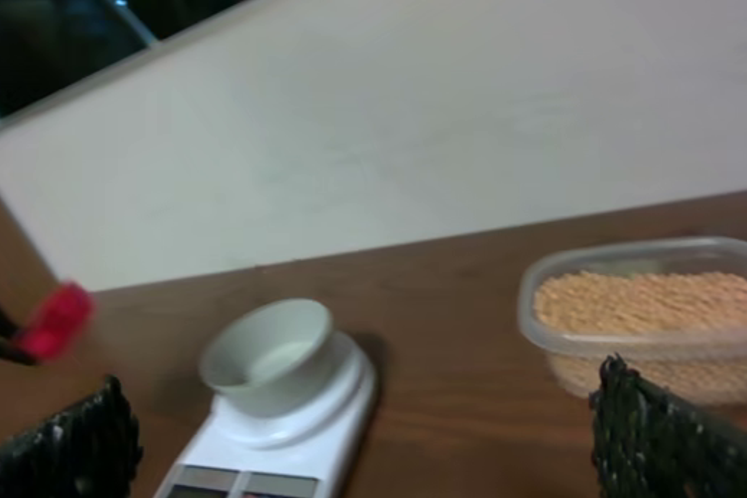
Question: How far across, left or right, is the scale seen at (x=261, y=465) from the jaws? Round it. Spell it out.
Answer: seven centimetres left

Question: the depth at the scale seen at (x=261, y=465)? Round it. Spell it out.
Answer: thirty-six centimetres

